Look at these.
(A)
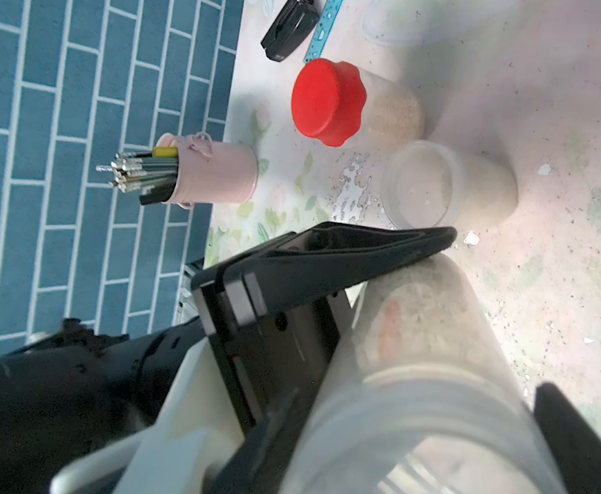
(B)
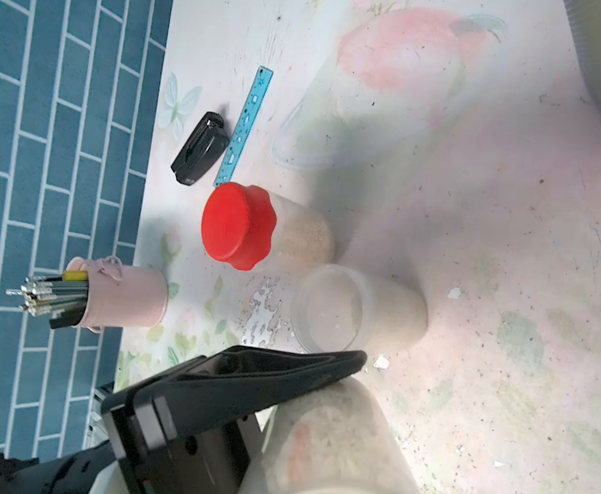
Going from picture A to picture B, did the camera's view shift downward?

No

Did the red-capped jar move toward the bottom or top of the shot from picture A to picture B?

Bottom

